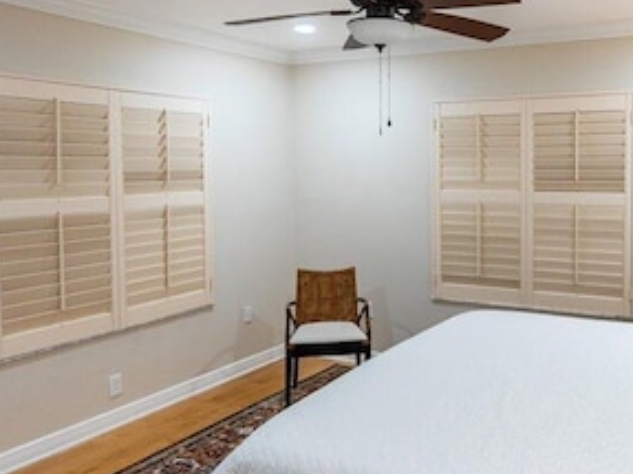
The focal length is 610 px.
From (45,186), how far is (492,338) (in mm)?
2484

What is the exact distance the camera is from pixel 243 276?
4868mm

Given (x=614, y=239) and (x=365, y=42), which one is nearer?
(x=365, y=42)

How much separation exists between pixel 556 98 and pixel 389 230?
163 centimetres

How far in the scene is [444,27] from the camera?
102 inches

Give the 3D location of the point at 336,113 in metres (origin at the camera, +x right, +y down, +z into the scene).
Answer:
(0.19, -1.00, 4.90)

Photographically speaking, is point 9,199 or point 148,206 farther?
point 148,206

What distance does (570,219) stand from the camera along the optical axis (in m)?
3.84

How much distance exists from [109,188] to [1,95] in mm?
742

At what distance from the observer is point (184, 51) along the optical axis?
4287 millimetres

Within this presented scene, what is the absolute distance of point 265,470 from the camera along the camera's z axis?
1.87 m

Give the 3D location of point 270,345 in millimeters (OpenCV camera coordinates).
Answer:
(-310, 838, 5136)

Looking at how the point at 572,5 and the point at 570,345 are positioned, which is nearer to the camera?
the point at 570,345

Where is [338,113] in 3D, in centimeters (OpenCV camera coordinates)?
(20, -99, 489)

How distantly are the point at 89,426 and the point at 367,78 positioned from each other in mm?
2923

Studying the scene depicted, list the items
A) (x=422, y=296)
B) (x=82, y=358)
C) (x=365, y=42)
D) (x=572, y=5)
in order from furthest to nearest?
(x=422, y=296) > (x=82, y=358) > (x=572, y=5) > (x=365, y=42)

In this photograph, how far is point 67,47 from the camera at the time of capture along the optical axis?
3.69 m

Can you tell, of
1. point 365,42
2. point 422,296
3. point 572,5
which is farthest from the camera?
point 422,296

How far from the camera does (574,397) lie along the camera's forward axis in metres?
2.02

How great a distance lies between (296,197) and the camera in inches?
206

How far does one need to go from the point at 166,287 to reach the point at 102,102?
1.22 meters

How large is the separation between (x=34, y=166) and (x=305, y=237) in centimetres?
219

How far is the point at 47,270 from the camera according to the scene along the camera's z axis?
144 inches
